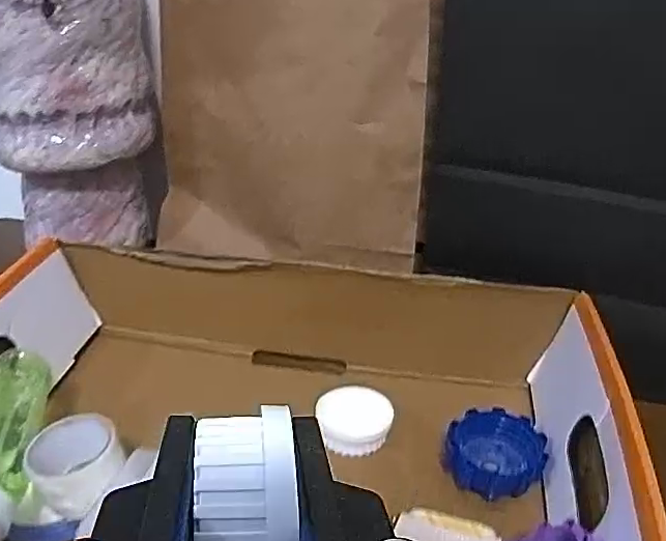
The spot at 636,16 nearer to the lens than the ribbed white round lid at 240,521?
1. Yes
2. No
2. No

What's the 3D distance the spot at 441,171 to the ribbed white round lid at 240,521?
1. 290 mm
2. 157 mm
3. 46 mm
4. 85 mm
1. 290 mm

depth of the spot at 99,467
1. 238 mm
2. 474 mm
1. 238 mm

